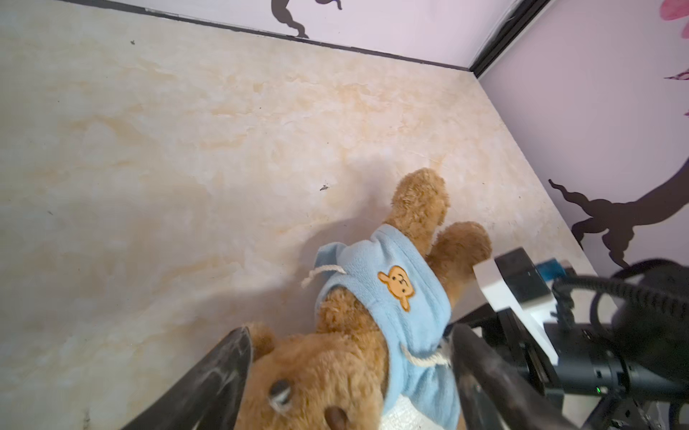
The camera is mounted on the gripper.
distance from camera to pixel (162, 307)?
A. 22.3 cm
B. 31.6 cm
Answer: A
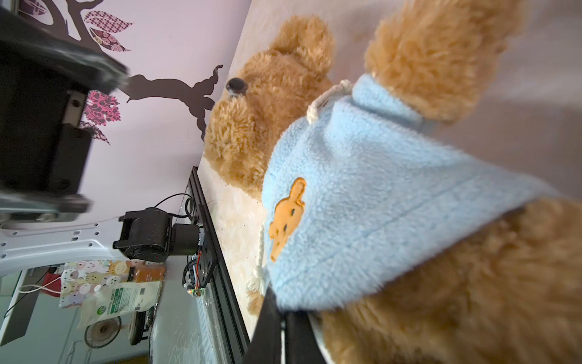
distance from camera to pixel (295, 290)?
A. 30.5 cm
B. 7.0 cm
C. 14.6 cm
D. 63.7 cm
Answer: B
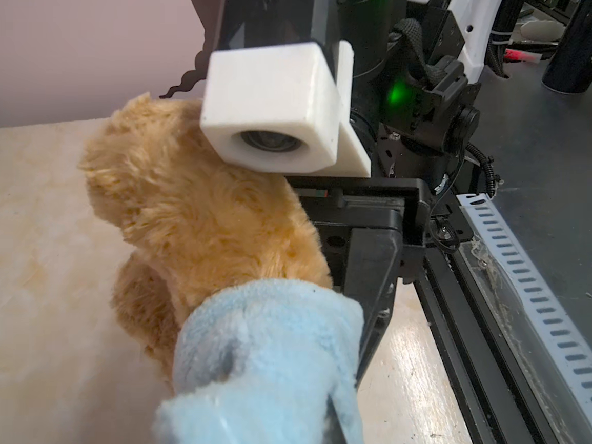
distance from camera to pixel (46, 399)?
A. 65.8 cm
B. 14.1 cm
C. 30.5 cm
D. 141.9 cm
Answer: C
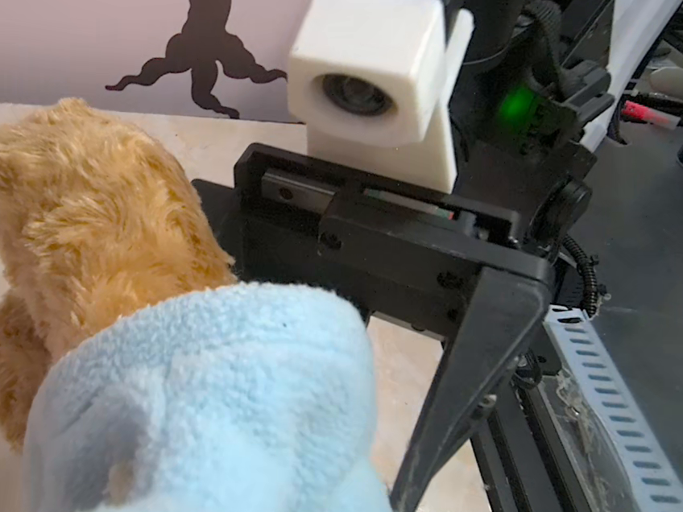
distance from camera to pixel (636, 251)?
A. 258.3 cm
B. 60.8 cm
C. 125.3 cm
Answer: B
